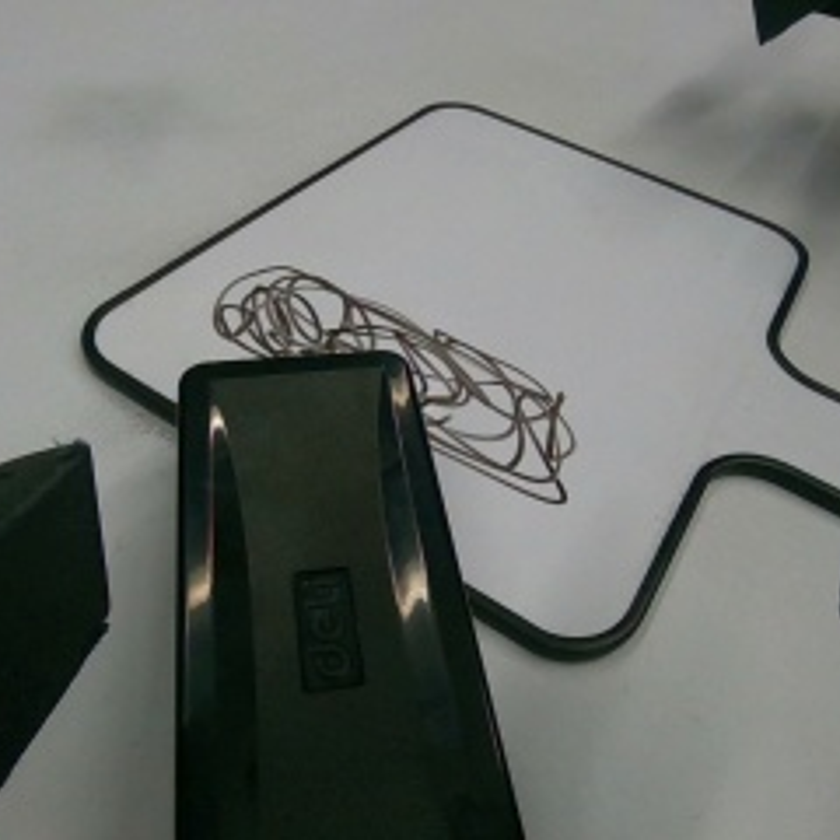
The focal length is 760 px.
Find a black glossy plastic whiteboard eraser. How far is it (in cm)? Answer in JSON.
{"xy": [341, 747], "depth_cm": 11.2}
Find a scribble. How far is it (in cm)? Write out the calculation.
Position in the image: (285, 313)
Edges: (229, 285), (567, 454)
Size in pixels = sqrt((567 - 229)**2 + (454 - 285)**2) = 378 px
Real size ~ 11.0 cm
Depth = focal length * real size / size in pixels = 760 * 11.0 / 378 = 22.1 cm
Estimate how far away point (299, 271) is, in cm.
23.5
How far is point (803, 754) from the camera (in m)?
0.15
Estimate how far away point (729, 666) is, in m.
0.16
